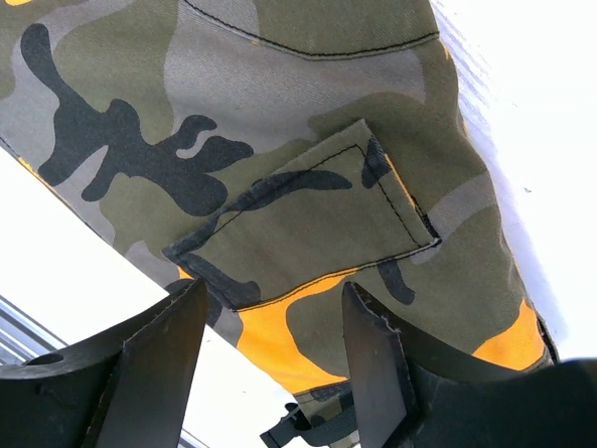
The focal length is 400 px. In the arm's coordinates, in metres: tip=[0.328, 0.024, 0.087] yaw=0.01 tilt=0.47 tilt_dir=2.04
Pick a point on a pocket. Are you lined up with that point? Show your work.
Pocket: pixel (320, 227)
Going straight down, the gripper lands at: (294, 249)
Error right in the picture ~ 0.012 m
Error up in the picture ~ 0.013 m
Picture right, in the arm's axes = (cos(yaw), sin(yaw)) = (cos(0.01), sin(0.01)) = (1.000, 0.010)
Picture up, in the arm's axes = (-sin(yaw), cos(yaw)) = (-0.010, 1.000)
Move = error right * picture right + error up * picture up = 0.012 * (1.000, 0.010) + 0.013 * (-0.010, 1.000) = (0.012, 0.013) m
New position = tip + move = (0.328, 0.024) + (0.012, 0.013) = (0.340, 0.037) m
Length of the move = sqrt(0.012**2 + 0.013**2) = 0.018 m
Lined up (within 0.02 m)? 0.018 < 0.02, so yes
